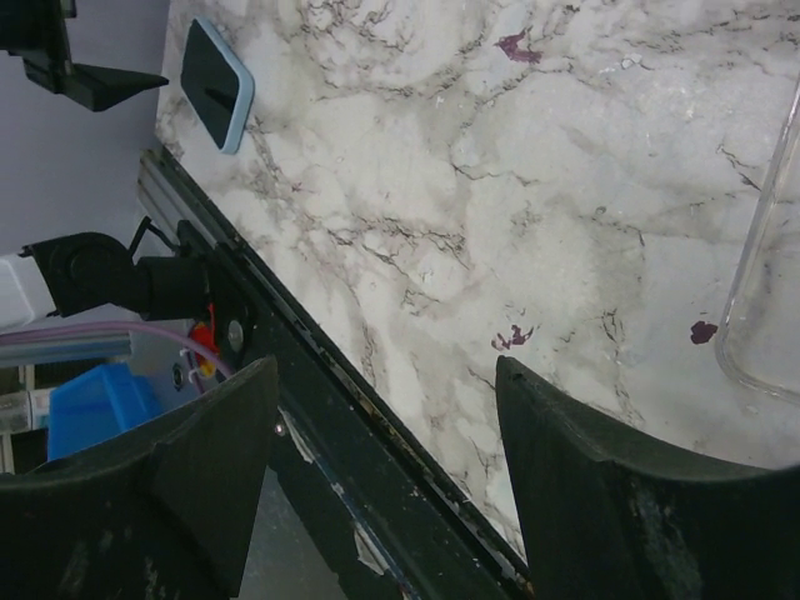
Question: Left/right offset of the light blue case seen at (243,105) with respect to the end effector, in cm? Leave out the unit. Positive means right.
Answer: -13.1

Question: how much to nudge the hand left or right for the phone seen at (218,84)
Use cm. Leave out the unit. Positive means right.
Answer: -16.1

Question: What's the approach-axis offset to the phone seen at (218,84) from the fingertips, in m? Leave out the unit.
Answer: 0.355

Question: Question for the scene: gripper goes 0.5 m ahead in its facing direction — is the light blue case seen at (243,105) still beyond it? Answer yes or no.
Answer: no

